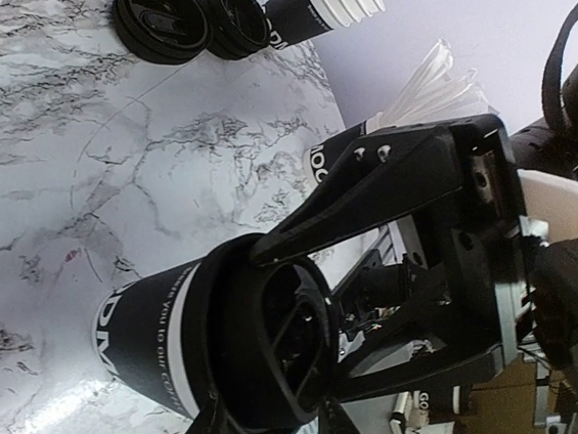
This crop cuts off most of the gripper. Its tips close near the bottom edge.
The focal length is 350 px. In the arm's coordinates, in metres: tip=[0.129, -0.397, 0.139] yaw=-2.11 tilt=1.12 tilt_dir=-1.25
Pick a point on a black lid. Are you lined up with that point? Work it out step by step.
Black lid: pixel (159, 19)
Going straight down, the gripper lands at: (233, 408)
Gap right in the image ~ -0.002 m
Gap up in the image ~ 0.269 m
Image right, in the arm's axes = (cos(yaw), sin(yaw)) = (cos(-2.11), sin(-2.11)) = (-0.513, -0.858)
Image up, in the arm's axes = (-sin(yaw), cos(yaw)) = (0.858, -0.513)
Move = gap right * image right + gap up * image up = -0.002 * (-0.513, -0.858) + 0.269 * (0.858, -0.513) = (0.232, -0.136) m
Target = tip + move = (0.129, -0.397) + (0.232, -0.136) = (0.361, -0.533) m
Distance to move = sqrt(0.232**2 + (-0.136)**2) = 0.269 m
Lined up (within 0.02 m)? 0.269 >= 0.02, so no
